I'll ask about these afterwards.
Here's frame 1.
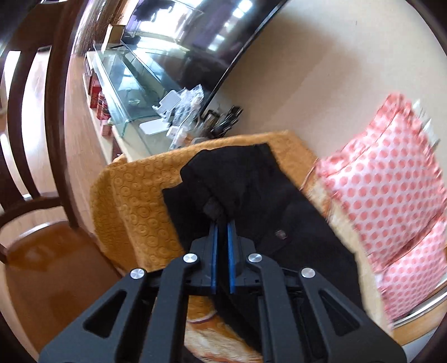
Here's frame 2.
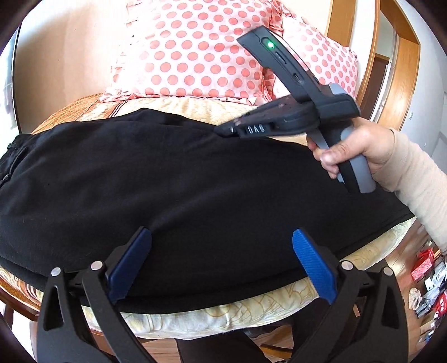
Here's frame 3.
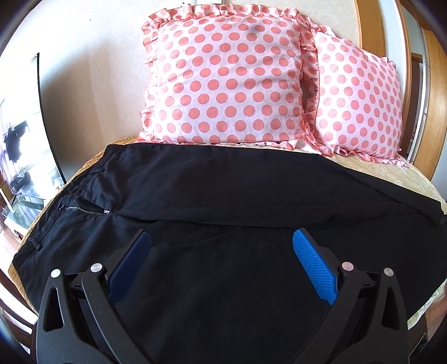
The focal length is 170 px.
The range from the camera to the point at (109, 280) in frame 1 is 29.2 centimetres.
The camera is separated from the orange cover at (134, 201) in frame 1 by 13.6 centimetres.
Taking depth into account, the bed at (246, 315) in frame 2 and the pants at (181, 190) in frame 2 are 11.0 centimetres apart.
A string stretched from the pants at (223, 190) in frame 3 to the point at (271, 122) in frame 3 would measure 23.6 centimetres.
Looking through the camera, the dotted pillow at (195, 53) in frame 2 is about 34.8 centimetres away.
